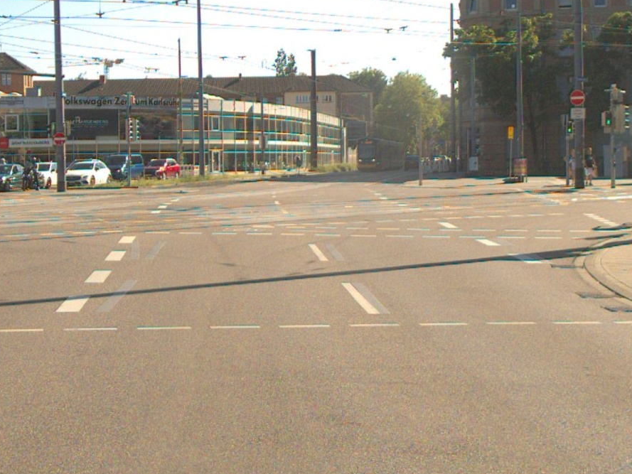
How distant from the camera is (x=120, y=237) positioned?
2204cm

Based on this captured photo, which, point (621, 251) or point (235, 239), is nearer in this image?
point (621, 251)

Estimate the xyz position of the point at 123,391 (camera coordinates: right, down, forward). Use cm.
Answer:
(-131, 100, 777)

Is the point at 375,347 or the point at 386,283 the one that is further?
the point at 386,283

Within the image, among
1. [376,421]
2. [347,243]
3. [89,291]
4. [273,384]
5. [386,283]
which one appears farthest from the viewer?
[347,243]

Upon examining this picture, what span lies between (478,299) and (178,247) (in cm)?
764

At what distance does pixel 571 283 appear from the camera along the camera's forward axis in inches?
609

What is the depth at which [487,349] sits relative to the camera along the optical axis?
32.6 feet

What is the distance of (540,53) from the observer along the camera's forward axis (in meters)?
80.0

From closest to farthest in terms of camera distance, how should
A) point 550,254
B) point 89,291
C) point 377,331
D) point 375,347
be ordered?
point 375,347 → point 377,331 → point 89,291 → point 550,254

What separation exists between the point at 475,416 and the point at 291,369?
6.16ft

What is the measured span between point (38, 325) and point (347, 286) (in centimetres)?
481

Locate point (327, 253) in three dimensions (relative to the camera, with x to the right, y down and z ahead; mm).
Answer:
(186, 255, 19279)

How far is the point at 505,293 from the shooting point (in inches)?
564

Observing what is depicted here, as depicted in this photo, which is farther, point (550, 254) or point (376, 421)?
point (550, 254)

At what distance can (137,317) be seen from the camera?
11645 millimetres

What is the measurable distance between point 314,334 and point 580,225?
54.3 feet

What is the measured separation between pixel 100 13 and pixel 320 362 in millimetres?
25503

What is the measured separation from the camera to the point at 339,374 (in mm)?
8699

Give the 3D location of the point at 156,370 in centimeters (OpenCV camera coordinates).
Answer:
(-121, 97, 870)

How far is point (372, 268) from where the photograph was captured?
668 inches

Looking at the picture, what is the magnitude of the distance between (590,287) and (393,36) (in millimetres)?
31510

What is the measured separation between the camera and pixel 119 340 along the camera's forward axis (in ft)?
33.2
